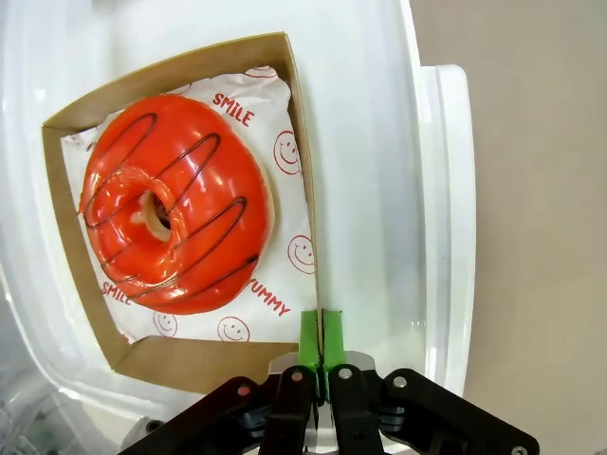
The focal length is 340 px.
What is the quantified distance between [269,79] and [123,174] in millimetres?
67

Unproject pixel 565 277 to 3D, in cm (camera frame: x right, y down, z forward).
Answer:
(12.6, 2.1, 13.0)

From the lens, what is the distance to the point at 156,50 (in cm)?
13.9

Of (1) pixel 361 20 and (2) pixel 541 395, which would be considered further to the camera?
(2) pixel 541 395

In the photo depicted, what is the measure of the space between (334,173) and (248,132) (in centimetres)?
3.8

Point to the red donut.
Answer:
[175, 204]

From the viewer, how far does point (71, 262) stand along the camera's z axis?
14.7 centimetres

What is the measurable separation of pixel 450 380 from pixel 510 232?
0.233 feet

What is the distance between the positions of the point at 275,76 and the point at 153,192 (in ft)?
0.220

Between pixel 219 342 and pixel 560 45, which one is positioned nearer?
pixel 560 45

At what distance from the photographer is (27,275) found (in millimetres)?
205

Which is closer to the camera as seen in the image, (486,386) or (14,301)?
(486,386)

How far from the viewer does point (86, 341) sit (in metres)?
0.207

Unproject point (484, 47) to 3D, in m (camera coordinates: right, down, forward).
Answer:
(0.074, -0.076, 0.113)

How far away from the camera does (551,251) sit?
129 millimetres

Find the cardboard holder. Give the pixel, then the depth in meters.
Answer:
[303,143], 0.129 meters

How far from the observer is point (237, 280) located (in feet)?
0.424

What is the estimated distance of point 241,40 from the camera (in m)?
0.108

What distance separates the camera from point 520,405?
6.01 inches
